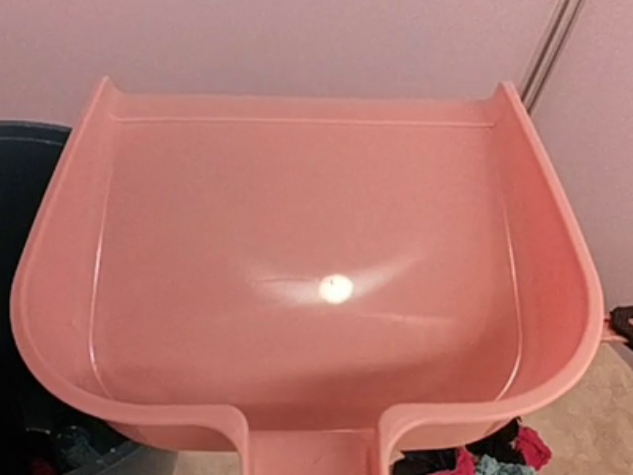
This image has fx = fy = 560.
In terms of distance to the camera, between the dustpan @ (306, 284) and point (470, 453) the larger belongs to point (470, 453).
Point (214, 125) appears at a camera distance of 177 millimeters.
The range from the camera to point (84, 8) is 470 millimeters.
